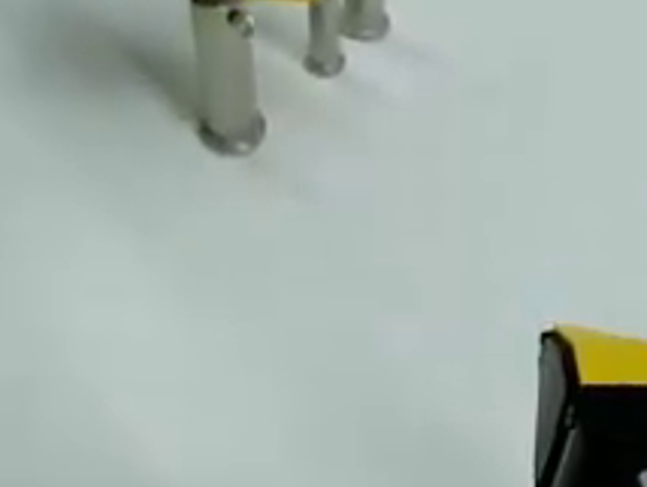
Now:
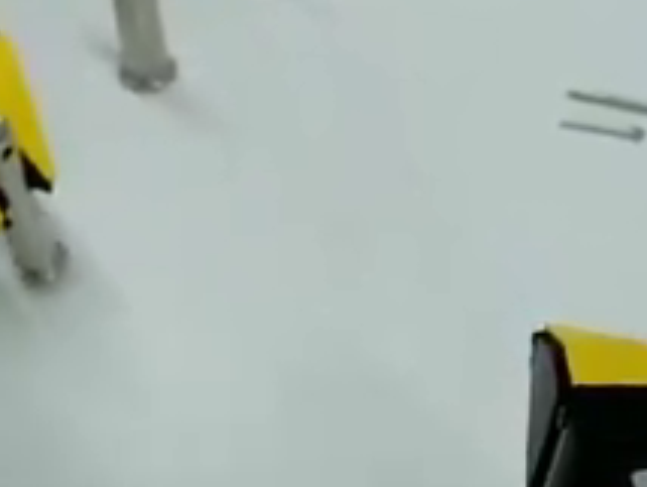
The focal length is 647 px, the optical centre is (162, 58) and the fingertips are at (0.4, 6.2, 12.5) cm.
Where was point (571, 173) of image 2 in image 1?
out of view
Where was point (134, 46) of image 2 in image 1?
[219, 102]
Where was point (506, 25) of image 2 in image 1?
[616, 88]
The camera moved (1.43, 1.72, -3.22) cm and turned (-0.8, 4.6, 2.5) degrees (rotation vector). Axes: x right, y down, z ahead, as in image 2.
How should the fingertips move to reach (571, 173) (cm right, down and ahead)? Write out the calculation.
In image 1: out of view, so can't triangulate
Depth ≈ 20.7 cm
Right of the camera ≈ 15.5 cm
Down from the camera ≈ 4.3 cm
From the fingertips = (right, down, depth) - fingertips = (15.5, 4.3, 20.7) - (0.4, 6.2, 12.5) = (15.1, -1.9, 8.2) cm
If I closed now, would that point be between the fingertips? no
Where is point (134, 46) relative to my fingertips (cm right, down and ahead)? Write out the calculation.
In image 1: (219, 102)
Lens distortion: small
Corrected for the turn = (219, 102) rotated by (0.8, -4.6, -2.5) degrees = (169, 91)
Disparity in y = 91 - 46 = 45 px
Pixels from centre = 91 - 58 = 33 px
Depth = (focal length · move down - pixels from centre · move ahead) / disparity = (647 · 1.72 - 33 · (-3.22)) / 45 = (1112.84 - (-106.26)) / 45 = 1219.1 / 45 = 27.1 cm
Right of the camera = (x - centre x) · depth / focal length = (134 - 162) · 27.1 / 647 = -1.2 cm
Down from the camera = (y - centre y) · depth / focal length = (46 - 58) · 27.1 / 647 = -0.5 cm
From the fingertips = (right, down, depth) - fingertips = (-1.2, -0.5, 27.1) - (0.4, 6.2, 12.5) = (-1.6, -6.7, 14.6) cm
If I closed now, would that point be between the fingertips? no
